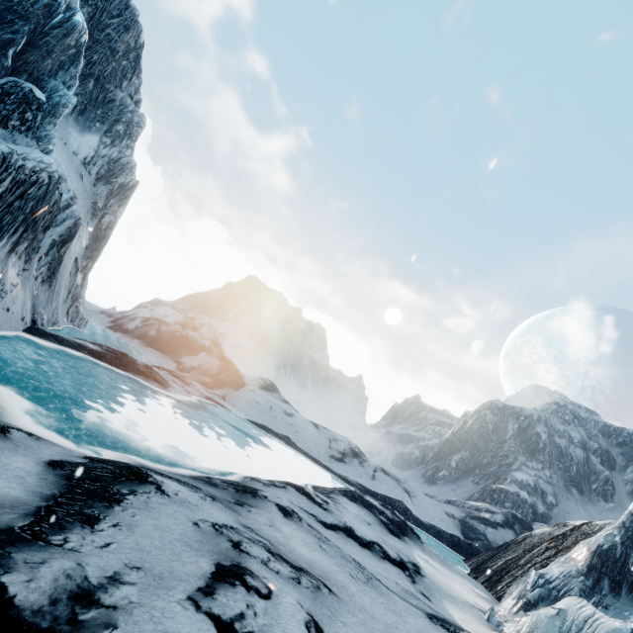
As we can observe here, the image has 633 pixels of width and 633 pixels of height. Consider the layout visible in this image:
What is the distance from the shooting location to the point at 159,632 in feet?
8.17

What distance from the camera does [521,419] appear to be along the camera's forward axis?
180 ft

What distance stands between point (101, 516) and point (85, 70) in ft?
95.8

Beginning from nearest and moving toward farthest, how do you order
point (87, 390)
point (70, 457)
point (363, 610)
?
point (363, 610), point (70, 457), point (87, 390)

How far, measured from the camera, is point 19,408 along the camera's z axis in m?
6.71

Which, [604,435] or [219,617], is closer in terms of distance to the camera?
[219,617]

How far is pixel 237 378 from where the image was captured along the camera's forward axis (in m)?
35.5

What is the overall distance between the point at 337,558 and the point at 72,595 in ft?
17.2

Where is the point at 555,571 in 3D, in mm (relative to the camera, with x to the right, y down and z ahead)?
(8644, 9216, 11453)

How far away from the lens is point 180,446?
1122cm

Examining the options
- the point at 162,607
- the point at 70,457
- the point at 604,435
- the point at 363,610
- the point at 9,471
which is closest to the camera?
the point at 162,607

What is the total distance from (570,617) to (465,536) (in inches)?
909

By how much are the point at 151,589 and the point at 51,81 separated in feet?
59.1

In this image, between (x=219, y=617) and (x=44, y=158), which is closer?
(x=219, y=617)

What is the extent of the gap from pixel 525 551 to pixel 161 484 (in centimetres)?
1792

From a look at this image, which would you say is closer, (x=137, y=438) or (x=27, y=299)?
(x=137, y=438)

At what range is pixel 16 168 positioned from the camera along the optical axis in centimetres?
1066

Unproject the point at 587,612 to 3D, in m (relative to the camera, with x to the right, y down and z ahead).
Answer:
(7.43, 8.11, 8.66)

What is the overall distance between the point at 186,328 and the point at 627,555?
3799 cm

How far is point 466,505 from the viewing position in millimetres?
36000

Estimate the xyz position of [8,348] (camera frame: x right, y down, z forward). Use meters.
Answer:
(-10.39, 1.08, 10.67)

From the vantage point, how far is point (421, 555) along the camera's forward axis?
13.4 metres

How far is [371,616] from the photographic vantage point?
4715mm
